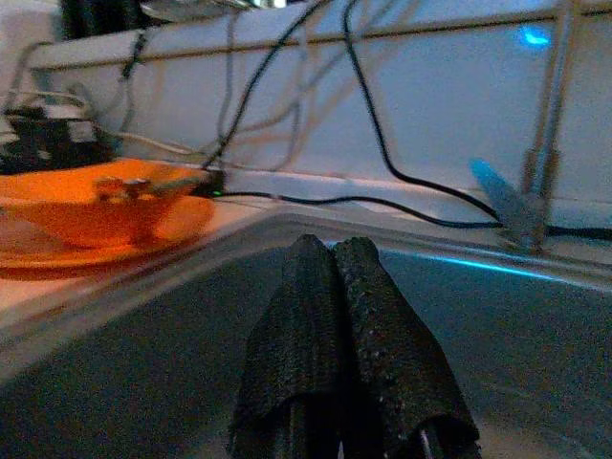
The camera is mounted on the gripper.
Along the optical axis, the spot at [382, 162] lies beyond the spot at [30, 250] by 9 centimetres.
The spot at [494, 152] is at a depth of 36 centimetres.
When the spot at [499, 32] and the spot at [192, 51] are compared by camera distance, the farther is the spot at [192, 51].
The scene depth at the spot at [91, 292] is 28 centimetres.
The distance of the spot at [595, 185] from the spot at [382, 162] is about 20 centimetres.
